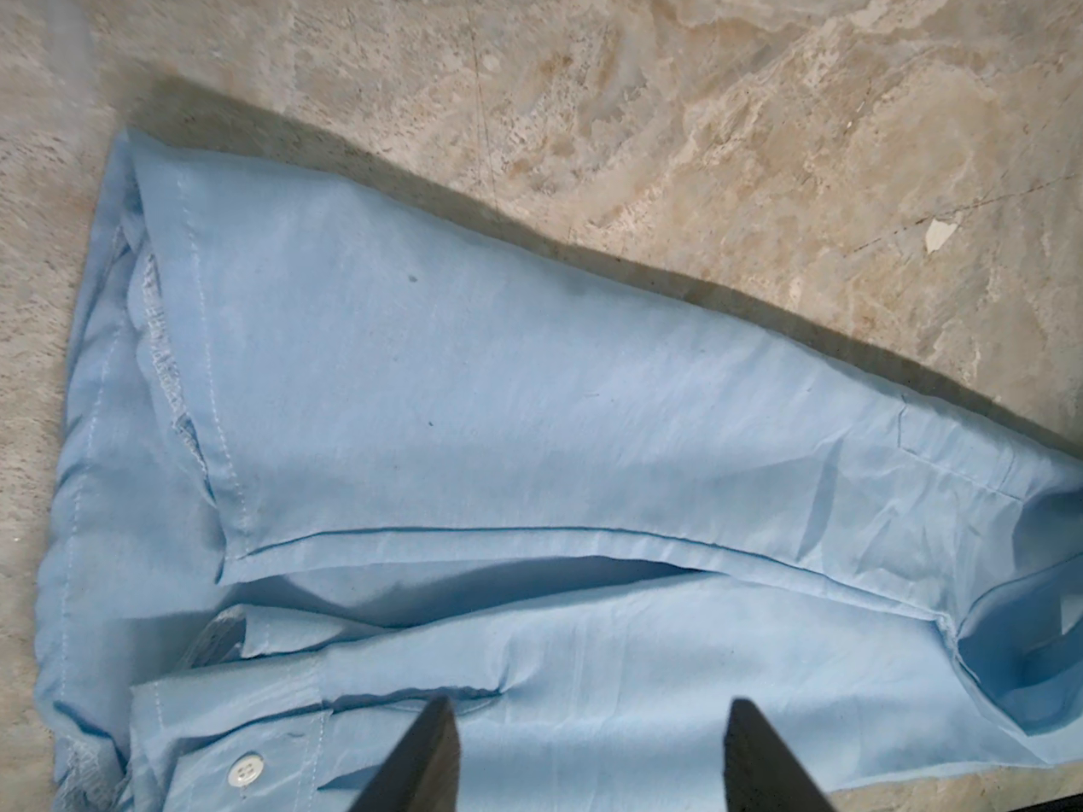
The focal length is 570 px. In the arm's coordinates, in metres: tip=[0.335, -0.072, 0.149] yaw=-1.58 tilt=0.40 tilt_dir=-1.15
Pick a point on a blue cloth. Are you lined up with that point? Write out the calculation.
Blue cloth: pixel (427, 464)
Where the gripper would land: (452, 436)
Offset right in the picture ≈ -0.010 m
Offset up in the picture ≈ -0.010 m
Picture right, in the arm's axes = (cos(yaw), sin(yaw)) = (cos(-1.58), sin(-1.58)) = (-0.009, -1.000)
Picture up, in the arm's axes = (-sin(yaw), cos(yaw)) = (1.000, -0.009)
Move = offset right · picture right + offset up · picture up = -0.010 · (-0.009, -1.000) + (-0.010) · (1.000, -0.009) = (-0.010, 0.010) m
Goal = tip + move = (0.335, -0.072) + (-0.010, 0.010) = (0.325, -0.062) m
Distance to move = √((-0.010)² + 0.010²) = 0.014 m
Lined up (within 0.02 m)? 0.014 < 0.02, so yes
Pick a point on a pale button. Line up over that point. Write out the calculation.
Pale button: pixel (245, 771)
Where the gripper would land: (452, 436)
Offset right in the picture ≈ -0.084 m
Offset up in the picture ≈ -0.108 m
Picture right, in the arm's axes = (cos(yaw), sin(yaw)) = (cos(-1.58), sin(-1.58)) = (-0.009, -1.000)
Picture up, in the arm's axes = (-sin(yaw), cos(yaw)) = (1.000, -0.009)
Move = offset right · picture right + offset up · picture up = -0.084 · (-0.009, -1.000) + (-0.108) · (1.000, -0.009) = (-0.107, 0.085) m
Goal = tip + move = (0.335, -0.072) + (-0.107, 0.085) = (0.228, 0.013) m
Distance to move = √((-0.107)² + 0.085²) = 0.137 m
Lined up before the move (within 0.02 m)? 0.137 ≥ 0.02, so no
